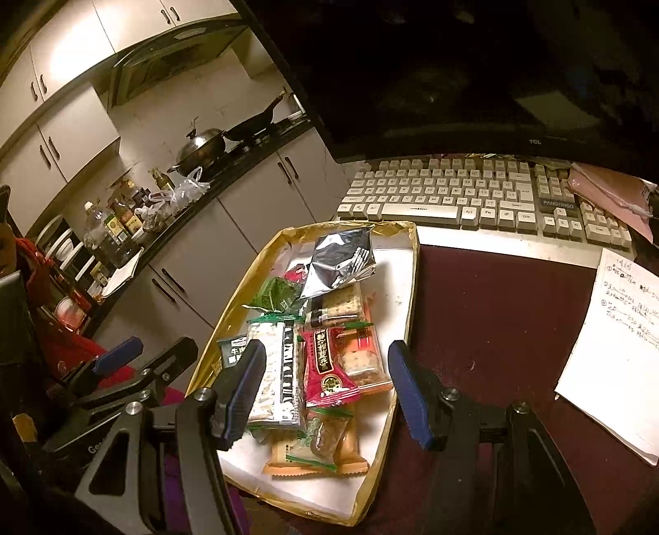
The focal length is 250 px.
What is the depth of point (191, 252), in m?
0.868
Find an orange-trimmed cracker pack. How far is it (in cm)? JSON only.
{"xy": [349, 454], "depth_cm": 14.7}
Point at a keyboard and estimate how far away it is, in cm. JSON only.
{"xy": [474, 194], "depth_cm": 26.3}
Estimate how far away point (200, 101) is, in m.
1.107
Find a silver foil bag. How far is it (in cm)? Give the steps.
Location: (342, 264)
Opposite edges: (307, 267), (374, 256)
Apparent size = √((374 - 307)² + (267 - 256)²) = 68 px
Actual size ≈ 5.9 cm
Distance = focal length × actual size / apparent size = 250 × 5.9 / 68 = 21.7 cm
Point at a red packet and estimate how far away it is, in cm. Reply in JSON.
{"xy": [325, 366], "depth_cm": 15.5}
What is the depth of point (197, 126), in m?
1.152
